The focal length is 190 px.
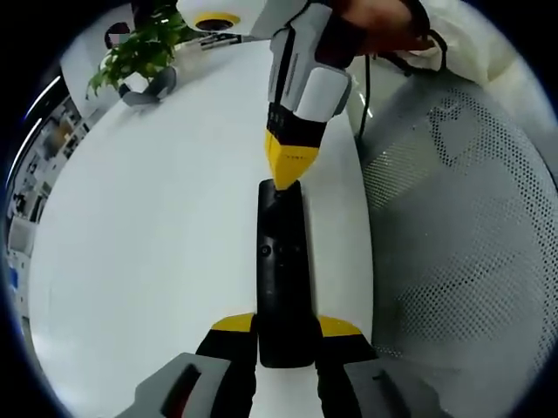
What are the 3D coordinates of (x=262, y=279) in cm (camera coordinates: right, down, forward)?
(-1.7, 3.8, 11.8)

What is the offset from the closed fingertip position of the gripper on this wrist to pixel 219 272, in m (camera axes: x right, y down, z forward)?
(-0.055, -0.009, 0.018)

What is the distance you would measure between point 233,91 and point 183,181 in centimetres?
24.1

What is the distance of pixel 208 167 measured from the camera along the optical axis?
0.636 ft

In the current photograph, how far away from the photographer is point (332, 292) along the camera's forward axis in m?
0.134

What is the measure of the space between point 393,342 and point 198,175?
261 millimetres

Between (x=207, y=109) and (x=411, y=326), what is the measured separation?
41.3 cm

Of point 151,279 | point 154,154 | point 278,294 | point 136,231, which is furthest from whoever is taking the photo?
point 154,154

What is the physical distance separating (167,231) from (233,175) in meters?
0.091

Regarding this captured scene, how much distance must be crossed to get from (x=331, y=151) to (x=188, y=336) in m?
0.239

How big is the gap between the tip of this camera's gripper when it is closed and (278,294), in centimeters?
1.3

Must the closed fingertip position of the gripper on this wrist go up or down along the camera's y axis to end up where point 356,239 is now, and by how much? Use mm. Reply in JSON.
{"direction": "up", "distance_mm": 36}

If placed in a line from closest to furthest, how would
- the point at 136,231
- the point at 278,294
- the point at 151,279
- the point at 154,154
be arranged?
the point at 278,294 → the point at 151,279 → the point at 136,231 → the point at 154,154

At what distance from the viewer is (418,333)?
0.337 ft

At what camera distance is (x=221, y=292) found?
0.135 m

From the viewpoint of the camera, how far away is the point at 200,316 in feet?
0.410

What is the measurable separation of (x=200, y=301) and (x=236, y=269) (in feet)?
0.142

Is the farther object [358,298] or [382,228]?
[382,228]

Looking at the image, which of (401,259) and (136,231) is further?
(136,231)

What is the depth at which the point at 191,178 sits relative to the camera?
18.7 cm

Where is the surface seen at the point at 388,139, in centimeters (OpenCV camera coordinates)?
(11.4, -9.5, 17.3)

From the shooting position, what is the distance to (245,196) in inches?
6.86

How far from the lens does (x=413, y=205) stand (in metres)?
0.139

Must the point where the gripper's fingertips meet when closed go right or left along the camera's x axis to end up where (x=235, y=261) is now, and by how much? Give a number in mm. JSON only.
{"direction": "left", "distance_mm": 41}

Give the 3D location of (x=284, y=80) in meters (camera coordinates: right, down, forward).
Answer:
(-0.003, -0.101, 0.102)

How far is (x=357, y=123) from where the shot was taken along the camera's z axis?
0.734ft

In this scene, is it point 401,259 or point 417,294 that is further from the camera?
point 401,259
